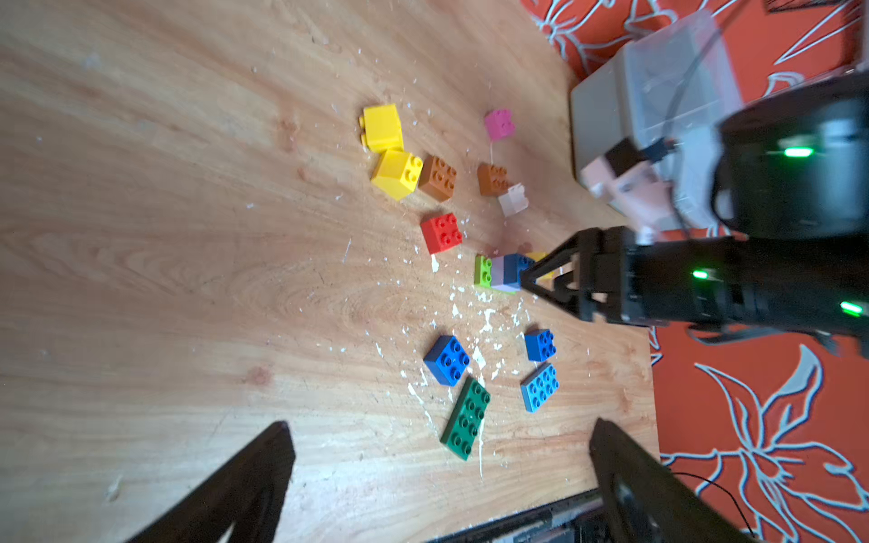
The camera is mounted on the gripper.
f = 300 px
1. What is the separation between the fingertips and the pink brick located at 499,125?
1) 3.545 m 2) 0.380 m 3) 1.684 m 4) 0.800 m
2
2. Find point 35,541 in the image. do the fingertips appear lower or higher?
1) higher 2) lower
1
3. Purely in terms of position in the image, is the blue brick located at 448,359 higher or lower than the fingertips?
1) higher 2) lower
1
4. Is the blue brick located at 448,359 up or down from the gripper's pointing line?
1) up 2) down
2
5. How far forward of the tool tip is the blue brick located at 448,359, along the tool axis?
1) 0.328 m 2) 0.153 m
2
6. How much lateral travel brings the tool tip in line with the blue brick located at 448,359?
Right 0.009 m
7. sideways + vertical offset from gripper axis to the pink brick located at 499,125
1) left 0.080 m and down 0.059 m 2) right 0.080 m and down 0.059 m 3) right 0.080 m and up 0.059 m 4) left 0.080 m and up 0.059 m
3
